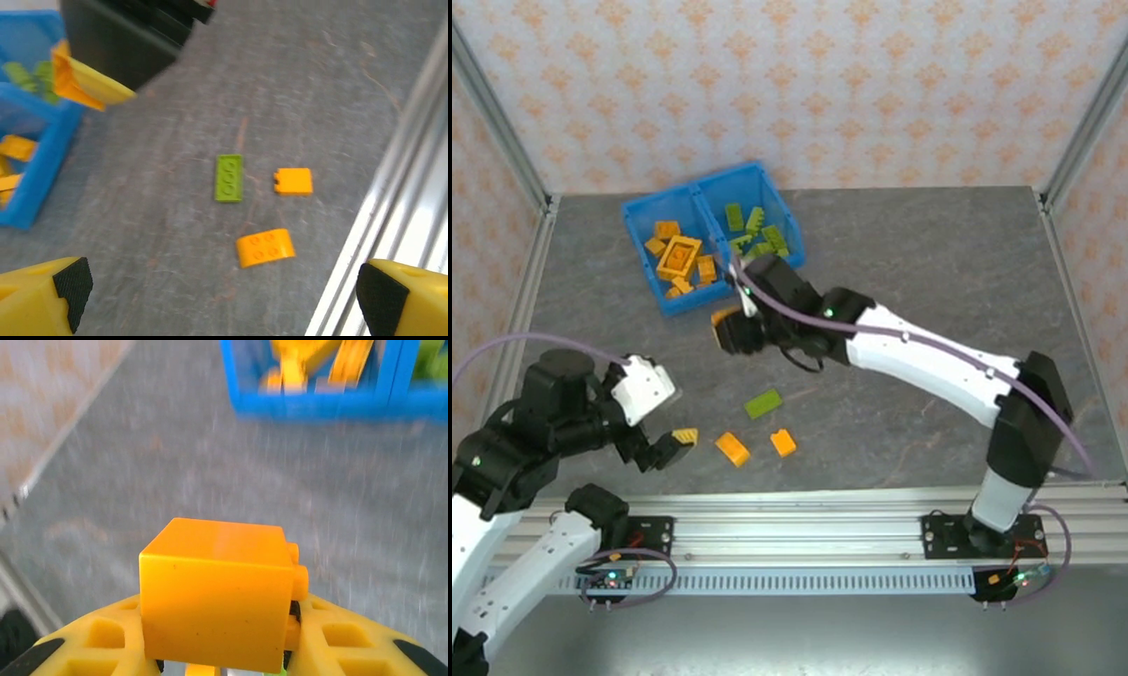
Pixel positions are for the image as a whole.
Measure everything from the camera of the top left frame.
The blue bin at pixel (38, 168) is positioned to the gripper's left.
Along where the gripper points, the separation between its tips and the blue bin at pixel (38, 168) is 25.0 cm.
